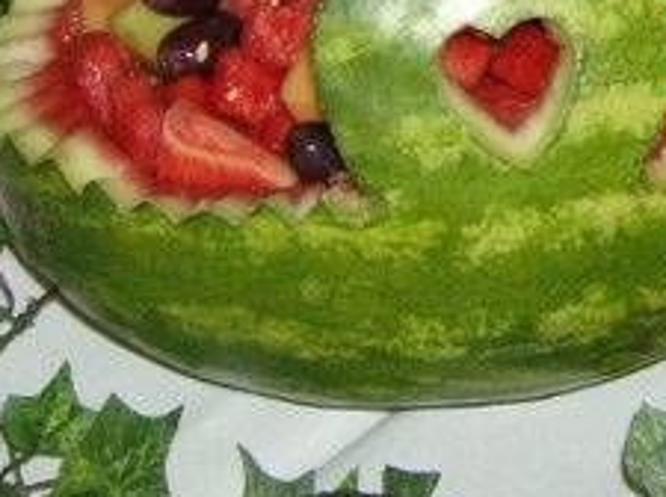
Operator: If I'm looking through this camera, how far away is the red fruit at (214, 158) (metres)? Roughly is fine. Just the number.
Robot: 0.93
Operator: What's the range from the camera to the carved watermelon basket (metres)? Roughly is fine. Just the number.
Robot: 0.87
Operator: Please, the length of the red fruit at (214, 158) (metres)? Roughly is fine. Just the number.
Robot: 0.05
